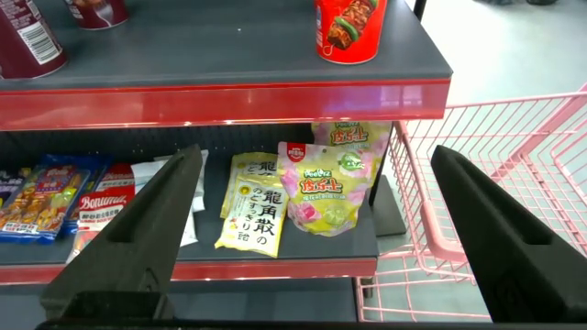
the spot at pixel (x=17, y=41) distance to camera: 282 millimeters
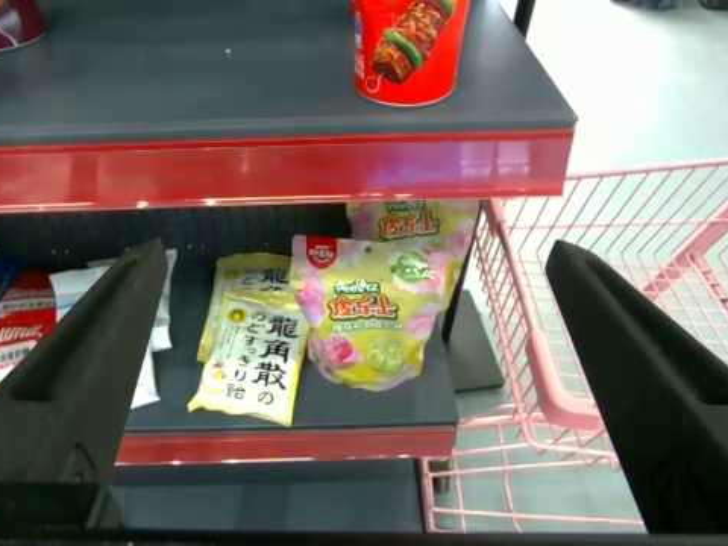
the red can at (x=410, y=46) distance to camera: 286 millimeters
